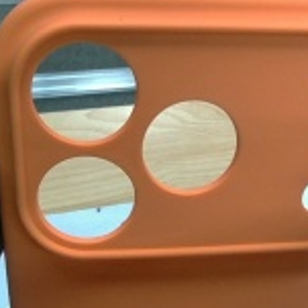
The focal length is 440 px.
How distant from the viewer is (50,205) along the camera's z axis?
1.016 feet

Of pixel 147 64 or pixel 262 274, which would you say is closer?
pixel 147 64

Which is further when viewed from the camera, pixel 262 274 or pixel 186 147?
pixel 186 147

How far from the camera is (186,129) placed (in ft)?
1.23

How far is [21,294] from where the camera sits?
8.9 centimetres

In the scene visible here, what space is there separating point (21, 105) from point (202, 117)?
0.32 m

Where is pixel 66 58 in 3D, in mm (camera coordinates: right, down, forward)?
(-271, -297, 1345)

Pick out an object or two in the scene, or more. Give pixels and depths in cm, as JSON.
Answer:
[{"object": "orange phone case", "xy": [194, 214], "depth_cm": 8.6}]

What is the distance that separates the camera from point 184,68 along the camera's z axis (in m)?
0.07

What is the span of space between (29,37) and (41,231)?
0.04 meters

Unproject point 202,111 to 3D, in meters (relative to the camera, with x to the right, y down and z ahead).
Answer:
(0.043, -0.038, 0.392)

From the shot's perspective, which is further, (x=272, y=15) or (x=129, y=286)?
(x=129, y=286)

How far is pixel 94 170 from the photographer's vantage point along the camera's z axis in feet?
1.09

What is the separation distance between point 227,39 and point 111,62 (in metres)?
1.32

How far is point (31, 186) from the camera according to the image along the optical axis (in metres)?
0.08

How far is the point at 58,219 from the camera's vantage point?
0.920 ft

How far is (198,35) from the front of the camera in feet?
0.23
